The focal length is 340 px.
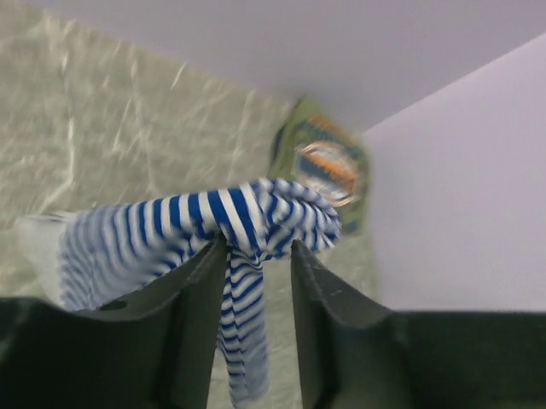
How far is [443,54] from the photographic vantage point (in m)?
0.63

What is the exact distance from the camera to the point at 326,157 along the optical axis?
0.72 m

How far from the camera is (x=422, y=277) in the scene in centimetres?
70.6

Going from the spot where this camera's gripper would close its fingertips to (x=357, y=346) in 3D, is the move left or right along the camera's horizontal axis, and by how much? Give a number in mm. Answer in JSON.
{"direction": "right", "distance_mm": 18}

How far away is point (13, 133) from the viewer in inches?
16.79

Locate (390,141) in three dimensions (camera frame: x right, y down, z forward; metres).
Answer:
(0.295, -0.164, 0.829)

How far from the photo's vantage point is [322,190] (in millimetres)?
696

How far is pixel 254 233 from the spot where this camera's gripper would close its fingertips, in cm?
0.6

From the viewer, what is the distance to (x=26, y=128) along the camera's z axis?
43.7 centimetres

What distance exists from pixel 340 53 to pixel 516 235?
1.484 feet

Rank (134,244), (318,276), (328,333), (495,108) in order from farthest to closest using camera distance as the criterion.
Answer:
(495,108), (134,244), (318,276), (328,333)

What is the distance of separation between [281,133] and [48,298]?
0.50m

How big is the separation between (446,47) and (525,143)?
0.735 ft

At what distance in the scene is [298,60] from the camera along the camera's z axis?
62.8 cm

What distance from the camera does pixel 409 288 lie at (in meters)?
0.72

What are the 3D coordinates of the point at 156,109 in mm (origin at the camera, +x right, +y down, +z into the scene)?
(-193, -163, 558)

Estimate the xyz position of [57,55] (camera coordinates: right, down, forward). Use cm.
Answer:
(-31.5, -22.2, 48.5)

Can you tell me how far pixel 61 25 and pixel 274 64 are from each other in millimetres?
350

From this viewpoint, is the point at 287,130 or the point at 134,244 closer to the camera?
the point at 134,244

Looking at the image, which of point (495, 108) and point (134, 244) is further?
point (495, 108)

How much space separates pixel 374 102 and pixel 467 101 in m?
0.19

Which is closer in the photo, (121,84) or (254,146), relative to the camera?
(121,84)

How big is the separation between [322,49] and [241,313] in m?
0.56

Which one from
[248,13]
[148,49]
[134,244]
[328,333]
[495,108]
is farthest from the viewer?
[495,108]

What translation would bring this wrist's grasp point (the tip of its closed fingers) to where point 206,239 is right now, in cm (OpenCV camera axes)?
(-2.5, -0.2, 0.8)

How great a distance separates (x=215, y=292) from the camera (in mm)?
123

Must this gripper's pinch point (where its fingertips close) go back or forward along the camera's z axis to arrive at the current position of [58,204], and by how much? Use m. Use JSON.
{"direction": "forward", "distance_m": 0.286}
